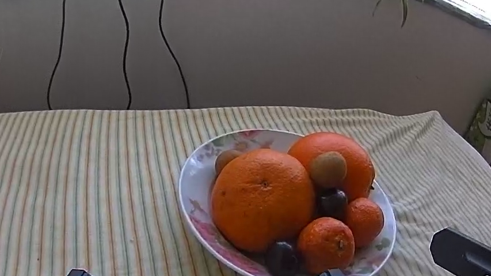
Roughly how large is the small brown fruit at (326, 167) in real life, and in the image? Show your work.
Actual size ~ 2.5 cm
Endpoints: (323, 153), (332, 188)
Size in pixels = sqrt((332 - 323)**2 + (188 - 153)**2) = 36 px
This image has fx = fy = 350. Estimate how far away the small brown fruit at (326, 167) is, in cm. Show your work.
Depth = focal length * actual size / size in pixels = 350 * 2.5 / 36 = 24.3 cm
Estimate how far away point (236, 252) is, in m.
0.238
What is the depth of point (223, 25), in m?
0.515
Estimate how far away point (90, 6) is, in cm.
44.6
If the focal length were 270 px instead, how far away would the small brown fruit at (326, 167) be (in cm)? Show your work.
Depth = focal length * actual size / size in pixels = 270 * 2.5 / 36 = 18.8 cm
